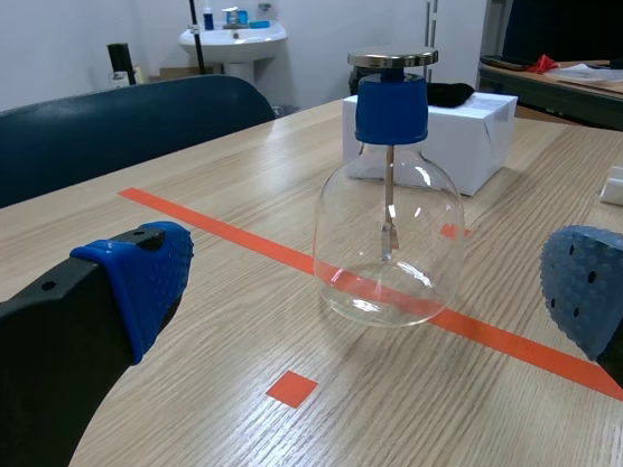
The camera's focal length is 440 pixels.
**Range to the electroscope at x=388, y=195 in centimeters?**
Approximately 22.8 cm.

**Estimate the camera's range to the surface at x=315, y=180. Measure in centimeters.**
It's about 49.4 cm away.

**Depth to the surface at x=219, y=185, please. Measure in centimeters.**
Estimated at 48.9 cm.

